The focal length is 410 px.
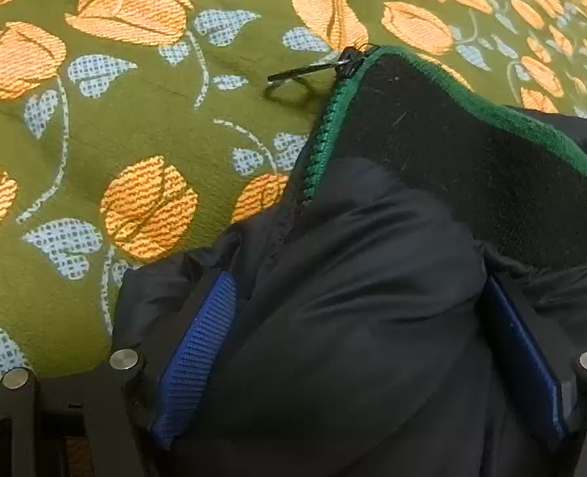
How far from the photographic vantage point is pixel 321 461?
69 millimetres

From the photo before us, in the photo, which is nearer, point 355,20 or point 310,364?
point 310,364

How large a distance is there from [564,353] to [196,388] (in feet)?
0.25

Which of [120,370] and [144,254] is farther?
[144,254]

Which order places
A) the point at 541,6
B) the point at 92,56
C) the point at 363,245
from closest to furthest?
the point at 363,245 < the point at 92,56 < the point at 541,6

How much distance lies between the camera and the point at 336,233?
9.6 centimetres

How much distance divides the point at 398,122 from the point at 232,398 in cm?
8.3

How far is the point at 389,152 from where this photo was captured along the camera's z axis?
10.7 centimetres

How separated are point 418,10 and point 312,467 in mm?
238

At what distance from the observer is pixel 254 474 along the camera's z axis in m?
0.07

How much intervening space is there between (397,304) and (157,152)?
78mm

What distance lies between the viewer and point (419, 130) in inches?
4.26

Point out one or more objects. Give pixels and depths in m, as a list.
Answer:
- green bedspread [48, 107]: 0.105 m

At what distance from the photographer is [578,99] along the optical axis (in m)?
0.23

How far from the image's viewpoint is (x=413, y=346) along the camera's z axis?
0.276 ft

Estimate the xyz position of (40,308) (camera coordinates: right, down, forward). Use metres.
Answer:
(-0.061, 0.019, 0.084)

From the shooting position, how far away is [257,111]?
0.436 feet

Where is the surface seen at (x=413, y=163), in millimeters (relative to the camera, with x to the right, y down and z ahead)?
(33, -20, 108)
